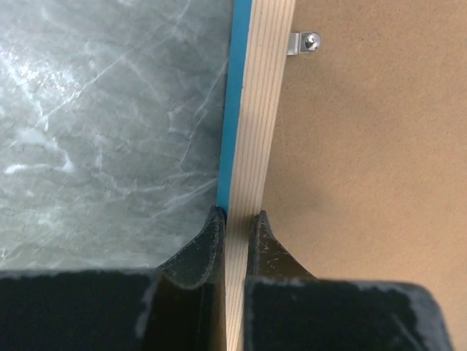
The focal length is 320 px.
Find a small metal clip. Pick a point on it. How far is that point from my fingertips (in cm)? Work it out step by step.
Where the fingertips would meet: at (244, 214), depth ~ 14.9 cm
Small metal clip: at (304, 40), depth ~ 11.7 cm
Ahead = object depth - fingertip depth = 11.7 - 14.9 = -3.2 cm
Right of the fingertips ~ 2.4 cm
Down from the fingertips ~ -6.8 cm
Straight-line distance = sqrt(ahead**2 + right**2 + down**2) = sqrt((-3.2)**2 + 2.4**2 + (-6.8)**2) = 7.9 cm
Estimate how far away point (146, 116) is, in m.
0.13
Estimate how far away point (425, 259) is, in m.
0.22
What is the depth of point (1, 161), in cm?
12.2
